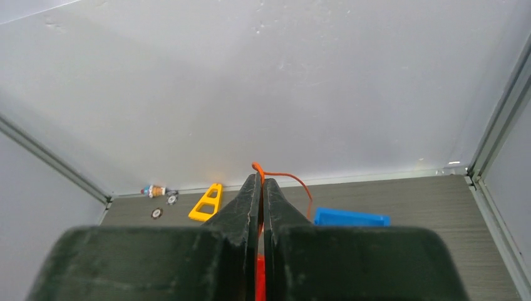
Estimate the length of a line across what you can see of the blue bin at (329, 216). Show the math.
Real span ≈ 15.3 cm
Edges: (315, 216), (389, 217)
Apparent span = sqrt((389 - 315)^2 + (217 - 216)^2) = 74 px
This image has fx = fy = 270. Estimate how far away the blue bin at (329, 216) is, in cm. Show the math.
Depth = focal length * real span / apparent span = 270 * 15.3 / 74 = 55.8 cm
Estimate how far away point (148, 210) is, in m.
0.90
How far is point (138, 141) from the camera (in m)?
0.75
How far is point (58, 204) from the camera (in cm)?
84.9
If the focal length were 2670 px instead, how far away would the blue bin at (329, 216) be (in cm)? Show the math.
Depth = focal length * real span / apparent span = 2670 * 15.3 / 74 = 552.0 cm
